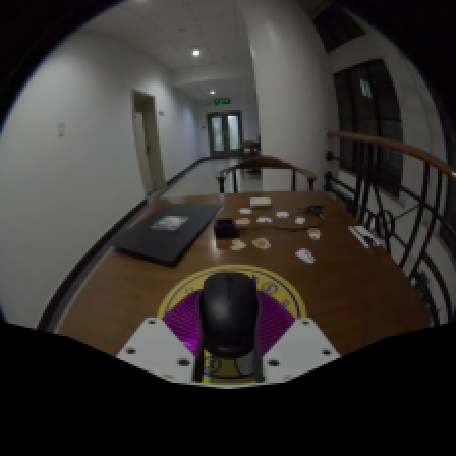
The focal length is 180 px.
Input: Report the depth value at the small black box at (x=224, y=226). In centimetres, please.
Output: 41.3 cm.
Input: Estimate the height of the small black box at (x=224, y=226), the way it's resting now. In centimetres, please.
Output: 3.0 cm.
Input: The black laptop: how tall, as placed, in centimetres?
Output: 1.7 cm.
